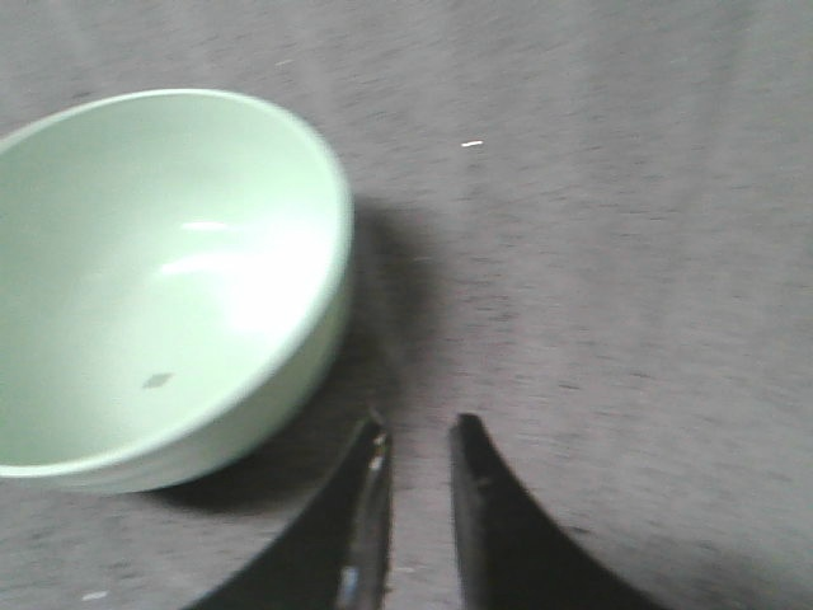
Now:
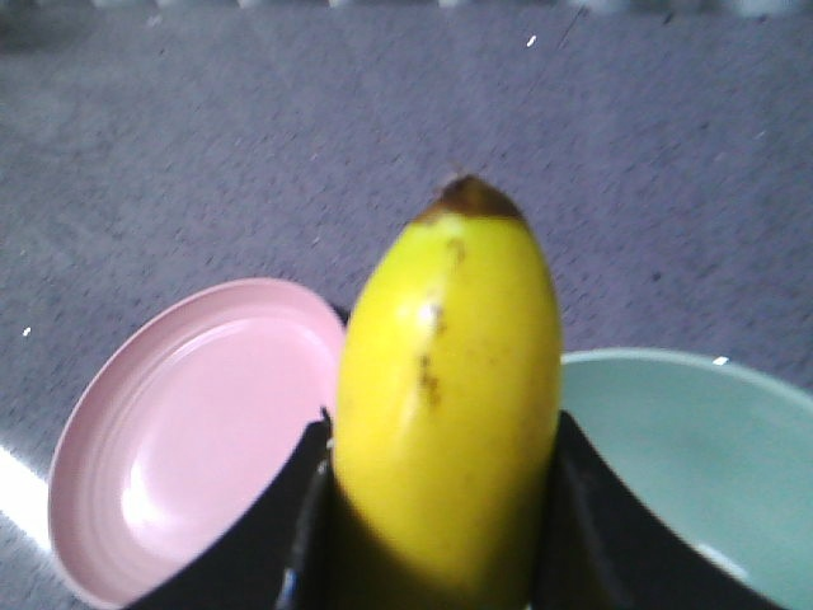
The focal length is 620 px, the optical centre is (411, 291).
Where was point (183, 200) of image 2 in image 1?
out of view
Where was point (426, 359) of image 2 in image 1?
out of view
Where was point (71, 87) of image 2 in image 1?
out of view
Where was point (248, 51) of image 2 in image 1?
out of view
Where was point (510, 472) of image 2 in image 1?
moved
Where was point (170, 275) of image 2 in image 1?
out of view
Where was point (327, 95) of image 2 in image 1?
out of view
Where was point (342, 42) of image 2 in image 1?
out of view
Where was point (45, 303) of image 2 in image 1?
out of view
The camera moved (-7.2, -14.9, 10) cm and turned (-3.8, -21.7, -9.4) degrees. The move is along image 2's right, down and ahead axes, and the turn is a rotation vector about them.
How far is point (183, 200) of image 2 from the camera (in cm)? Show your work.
Match in image 1: out of view, so can't triangulate
Depth by eye ≈ 55.9 cm
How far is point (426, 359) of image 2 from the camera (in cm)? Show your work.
Match in image 1: out of view, so can't triangulate
Depth by eye ≈ 9.0 cm
